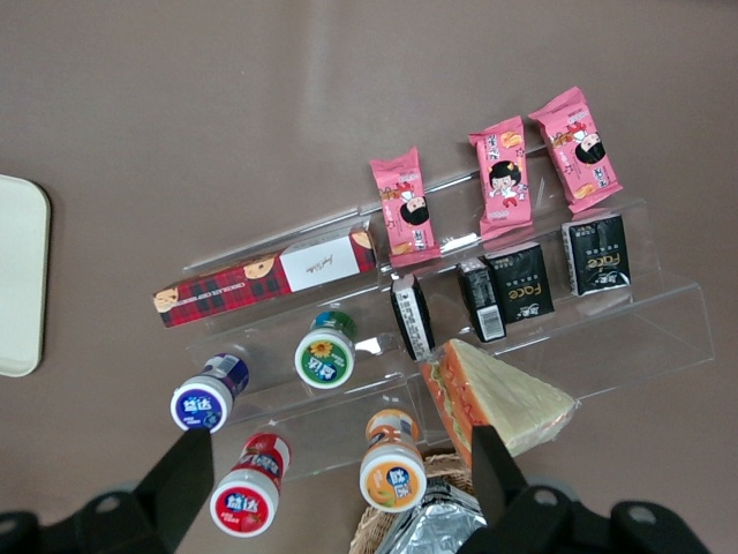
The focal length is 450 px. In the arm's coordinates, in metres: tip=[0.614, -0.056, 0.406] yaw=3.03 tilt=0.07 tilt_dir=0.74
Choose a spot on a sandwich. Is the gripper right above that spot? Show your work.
Sandwich: pixel (497, 398)
Where the gripper would land: (382, 261)
Gap right in the image ≈ 0.098 m
Gap up in the image ≈ -0.083 m
Image right, in the arm's axes = (cos(yaw), sin(yaw)) = (cos(3.03), sin(3.03)) = (-0.994, 0.111)
Image up, in the arm's axes = (-sin(yaw), cos(yaw)) = (-0.111, -0.994)
Move = gap right · image right + gap up · image up = 0.098 · (-0.994, 0.111) + (-0.083) · (-0.111, -0.994) = (-0.088, 0.093) m
Goal = tip + move = (0.614, -0.056) + (-0.088, 0.093) = (0.526, 0.037) m
Length of the move = √((-0.088)² + 0.093²) = 0.128 m
Lined up (within 0.02 m)? 0.128 ≥ 0.02, so no
